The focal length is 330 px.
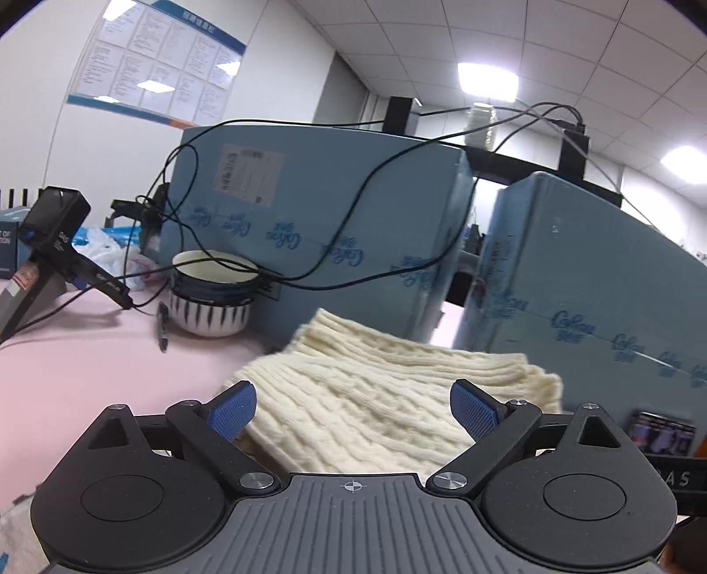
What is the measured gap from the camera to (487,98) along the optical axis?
9.654 feet

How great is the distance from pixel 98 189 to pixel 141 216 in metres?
1.33

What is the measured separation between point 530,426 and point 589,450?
0.02 metres

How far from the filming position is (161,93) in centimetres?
140.7

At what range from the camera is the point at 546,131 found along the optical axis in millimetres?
3137

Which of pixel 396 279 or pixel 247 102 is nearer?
pixel 396 279

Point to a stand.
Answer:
(49, 234)

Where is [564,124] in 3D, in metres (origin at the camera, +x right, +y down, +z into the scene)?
(0.274, -0.236, 0.319)

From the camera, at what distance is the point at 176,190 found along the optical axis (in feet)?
1.59

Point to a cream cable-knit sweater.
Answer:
(398, 380)

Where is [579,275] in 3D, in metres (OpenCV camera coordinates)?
(0.233, -0.030, 0.284)

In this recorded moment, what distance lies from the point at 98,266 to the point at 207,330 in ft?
0.51

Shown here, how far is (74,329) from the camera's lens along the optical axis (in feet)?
0.91

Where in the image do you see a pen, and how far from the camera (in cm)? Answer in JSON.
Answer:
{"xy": [161, 327], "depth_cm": 34.6}

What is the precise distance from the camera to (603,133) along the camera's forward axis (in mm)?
2434

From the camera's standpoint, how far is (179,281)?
0.35 meters

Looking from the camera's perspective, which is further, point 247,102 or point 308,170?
point 247,102

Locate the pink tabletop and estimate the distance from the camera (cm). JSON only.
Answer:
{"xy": [89, 367], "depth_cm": 23.9}

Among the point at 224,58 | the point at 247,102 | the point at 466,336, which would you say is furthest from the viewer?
the point at 247,102

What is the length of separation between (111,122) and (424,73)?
3016 mm

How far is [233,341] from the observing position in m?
0.39

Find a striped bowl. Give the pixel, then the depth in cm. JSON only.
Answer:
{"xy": [210, 318], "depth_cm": 35.4}
